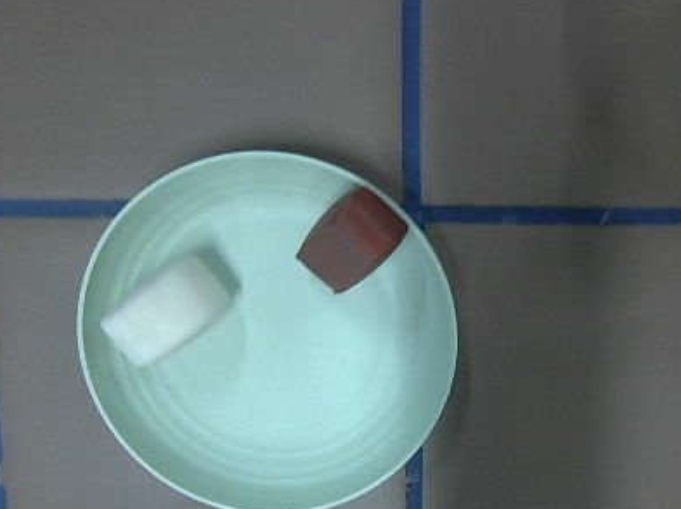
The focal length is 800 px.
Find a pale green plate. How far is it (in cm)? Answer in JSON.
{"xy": [314, 388], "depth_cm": 45.3}
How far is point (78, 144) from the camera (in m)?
0.427
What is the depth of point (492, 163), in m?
0.437
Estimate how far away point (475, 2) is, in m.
0.420
